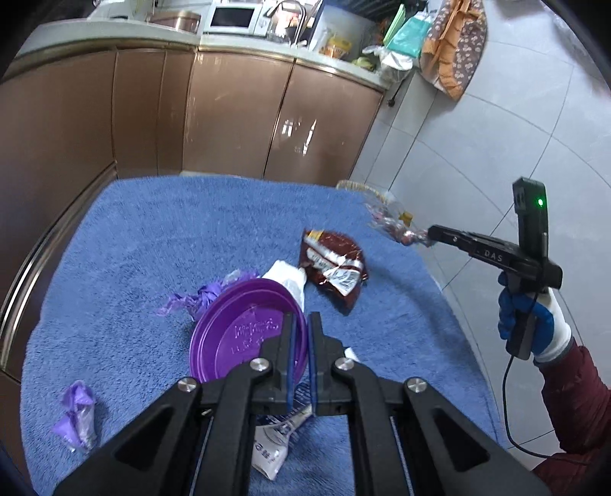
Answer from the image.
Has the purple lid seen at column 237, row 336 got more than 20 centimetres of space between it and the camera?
no
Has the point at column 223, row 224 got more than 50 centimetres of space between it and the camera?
no
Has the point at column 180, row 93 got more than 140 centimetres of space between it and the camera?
no
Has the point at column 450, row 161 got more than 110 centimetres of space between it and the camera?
no
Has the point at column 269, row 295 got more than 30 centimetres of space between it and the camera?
no
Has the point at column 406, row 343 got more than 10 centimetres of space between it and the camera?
yes
